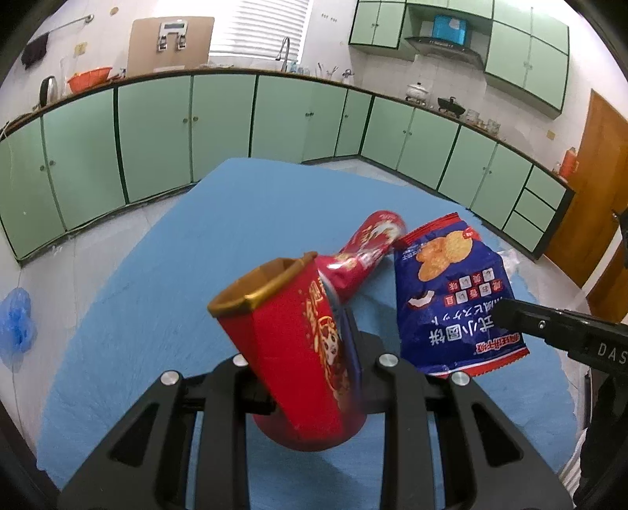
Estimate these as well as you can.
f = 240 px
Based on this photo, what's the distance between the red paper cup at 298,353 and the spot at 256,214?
10.9in

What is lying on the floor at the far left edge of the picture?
It looks like a crumpled blue plastic bag.

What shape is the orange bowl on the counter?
It is round.

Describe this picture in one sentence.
A black gripper is at a red container with a gold rim above a blue-covered surface, with a snack packet beside it and a kitchen with green cabinets behind.

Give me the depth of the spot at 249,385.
2.7in

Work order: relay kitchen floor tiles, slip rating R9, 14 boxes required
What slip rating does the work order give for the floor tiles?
R9

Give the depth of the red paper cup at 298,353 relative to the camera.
2.3in

